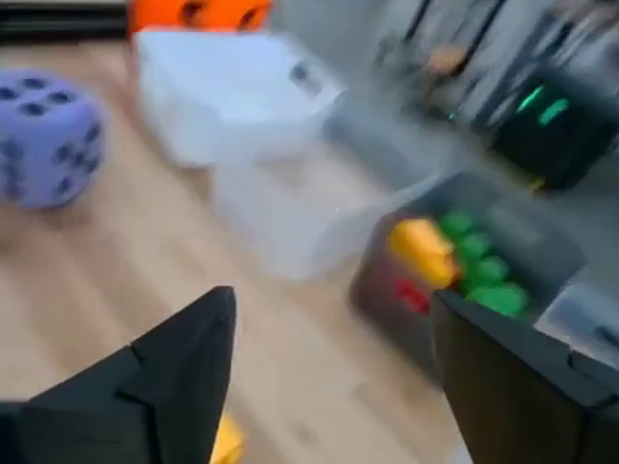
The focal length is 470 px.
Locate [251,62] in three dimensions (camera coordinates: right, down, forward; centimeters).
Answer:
(-7.1, -20.7, 57.2)

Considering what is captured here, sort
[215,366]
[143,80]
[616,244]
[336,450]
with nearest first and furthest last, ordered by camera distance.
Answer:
[215,366], [336,450], [143,80], [616,244]

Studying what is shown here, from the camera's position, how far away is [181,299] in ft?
1.156

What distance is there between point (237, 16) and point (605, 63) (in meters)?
3.394

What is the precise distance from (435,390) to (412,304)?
0.244 feet

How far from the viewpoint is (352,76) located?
3.066 meters

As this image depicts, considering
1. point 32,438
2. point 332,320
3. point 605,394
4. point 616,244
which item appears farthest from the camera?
point 616,244

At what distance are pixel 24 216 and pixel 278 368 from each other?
22.6 cm

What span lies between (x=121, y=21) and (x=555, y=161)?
8.631ft

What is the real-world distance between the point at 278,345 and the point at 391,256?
0.352ft

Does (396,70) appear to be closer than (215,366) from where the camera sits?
No

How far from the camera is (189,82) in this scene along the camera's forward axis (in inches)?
21.15

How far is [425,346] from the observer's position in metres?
0.367

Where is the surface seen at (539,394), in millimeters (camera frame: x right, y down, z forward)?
(32, 23, 68)

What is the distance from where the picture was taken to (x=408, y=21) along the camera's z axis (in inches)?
157.63

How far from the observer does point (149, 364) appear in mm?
68

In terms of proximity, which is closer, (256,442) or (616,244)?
(256,442)

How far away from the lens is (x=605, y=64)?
314.2 cm

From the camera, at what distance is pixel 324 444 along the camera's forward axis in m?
0.311

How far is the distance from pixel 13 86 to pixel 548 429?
15.37 inches

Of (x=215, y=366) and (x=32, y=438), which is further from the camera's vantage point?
(x=215, y=366)

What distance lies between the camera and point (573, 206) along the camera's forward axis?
2741 millimetres

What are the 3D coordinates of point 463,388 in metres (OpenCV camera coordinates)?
(0.029, 0.030, 0.091)
